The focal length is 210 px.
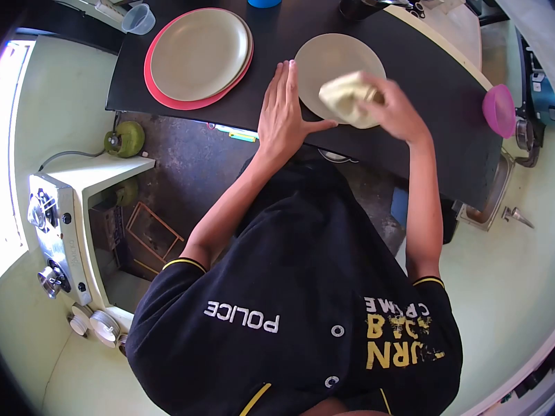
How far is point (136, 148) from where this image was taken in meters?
1.21

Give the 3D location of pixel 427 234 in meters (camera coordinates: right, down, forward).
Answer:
(0.269, 0.048, 0.313)

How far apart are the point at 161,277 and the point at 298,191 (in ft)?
0.94

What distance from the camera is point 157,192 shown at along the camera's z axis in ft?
4.95

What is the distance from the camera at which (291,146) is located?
382 millimetres

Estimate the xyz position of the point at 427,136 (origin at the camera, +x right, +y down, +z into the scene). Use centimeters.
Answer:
(23.0, -11.2, 25.8)

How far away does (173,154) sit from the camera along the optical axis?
1394 mm

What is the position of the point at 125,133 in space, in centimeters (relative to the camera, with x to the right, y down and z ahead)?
(-99.6, -47.4, 106.5)

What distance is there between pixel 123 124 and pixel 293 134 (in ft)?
4.45

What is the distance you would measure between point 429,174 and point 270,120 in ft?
0.96

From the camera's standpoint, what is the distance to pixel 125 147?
1.09m

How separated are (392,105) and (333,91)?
9.2 cm

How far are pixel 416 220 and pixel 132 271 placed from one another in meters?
2.32

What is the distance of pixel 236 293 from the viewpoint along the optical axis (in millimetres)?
219

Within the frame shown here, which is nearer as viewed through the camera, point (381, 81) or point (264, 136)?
point (381, 81)

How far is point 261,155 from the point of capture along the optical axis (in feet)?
1.28

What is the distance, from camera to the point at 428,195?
297mm

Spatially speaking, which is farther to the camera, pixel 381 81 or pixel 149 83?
pixel 149 83

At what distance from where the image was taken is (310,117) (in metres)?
0.38

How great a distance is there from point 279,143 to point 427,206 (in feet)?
0.94
